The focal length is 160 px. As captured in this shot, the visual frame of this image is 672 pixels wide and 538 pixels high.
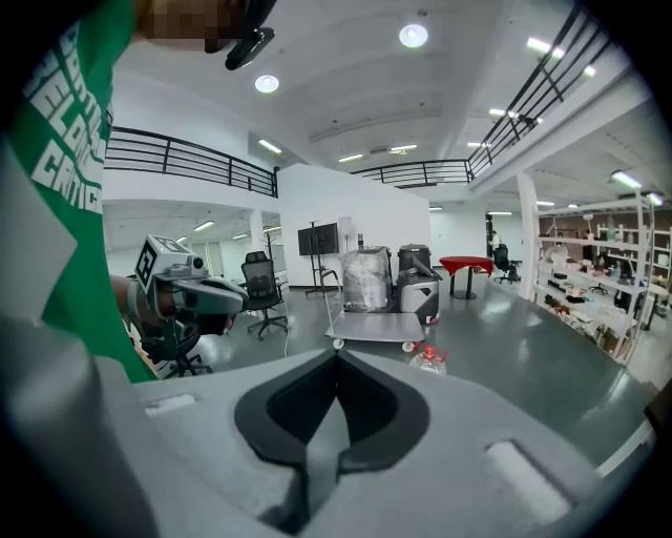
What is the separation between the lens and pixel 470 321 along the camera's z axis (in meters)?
1.82

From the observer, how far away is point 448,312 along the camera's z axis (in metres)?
2.20

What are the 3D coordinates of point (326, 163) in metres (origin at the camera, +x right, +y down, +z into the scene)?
(-0.522, -5.565, 7.342)

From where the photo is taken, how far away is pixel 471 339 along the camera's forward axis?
4.745 feet

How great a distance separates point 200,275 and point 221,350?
2300 mm

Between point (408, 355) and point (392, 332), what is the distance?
11.93 inches

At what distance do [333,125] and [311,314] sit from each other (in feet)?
23.32

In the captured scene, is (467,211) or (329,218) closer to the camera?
(329,218)

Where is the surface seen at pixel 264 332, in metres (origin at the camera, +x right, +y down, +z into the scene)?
(-1.098, 0.945, 2.220)

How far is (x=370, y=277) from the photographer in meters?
2.19

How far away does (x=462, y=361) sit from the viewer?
1183 mm

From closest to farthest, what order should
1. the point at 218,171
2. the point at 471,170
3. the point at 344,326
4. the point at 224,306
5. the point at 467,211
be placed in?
the point at 224,306
the point at 344,326
the point at 218,171
the point at 471,170
the point at 467,211

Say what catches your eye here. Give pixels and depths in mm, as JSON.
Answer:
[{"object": "grey case", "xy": [421, 286], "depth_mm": 1921}, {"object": "jug", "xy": [427, 359], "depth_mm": 833}, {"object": "cart", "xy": [374, 328], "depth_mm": 1773}]

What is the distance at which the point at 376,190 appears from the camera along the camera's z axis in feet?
11.11

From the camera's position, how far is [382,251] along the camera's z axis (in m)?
2.19

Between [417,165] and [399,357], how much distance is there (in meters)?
5.64

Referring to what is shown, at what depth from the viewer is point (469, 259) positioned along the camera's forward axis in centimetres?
251.1

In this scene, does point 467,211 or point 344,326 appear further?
point 467,211
